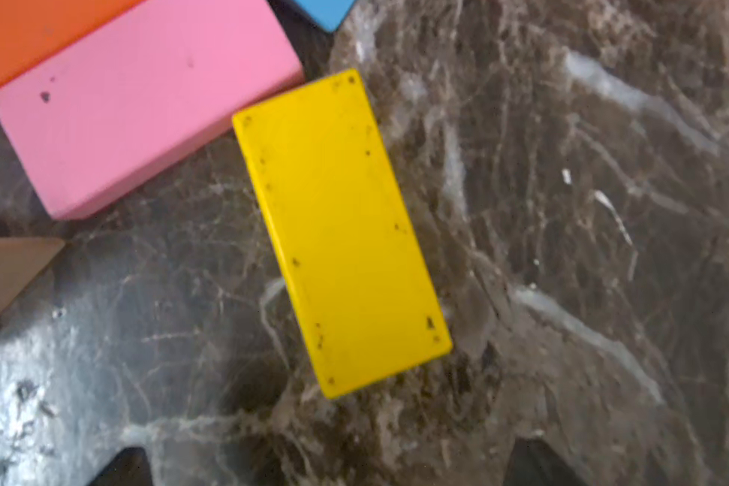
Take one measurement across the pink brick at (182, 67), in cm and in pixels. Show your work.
Real span ~ 6.0 cm
Endpoints: (22, 165), (273, 13)
Apparent span = sqrt((273 - 22)**2 + (165 - 13)**2) = 293 px
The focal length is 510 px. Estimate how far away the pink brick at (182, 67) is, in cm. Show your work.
Distance from the camera = focal length * real span / apparent span = 510 * 6.0 / 293 = 10.4 cm
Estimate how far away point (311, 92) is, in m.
0.107
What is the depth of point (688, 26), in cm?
12.3
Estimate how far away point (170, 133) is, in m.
0.106
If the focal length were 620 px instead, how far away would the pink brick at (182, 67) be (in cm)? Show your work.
Distance from the camera = focal length * real span / apparent span = 620 * 6.0 / 293 = 12.7 cm
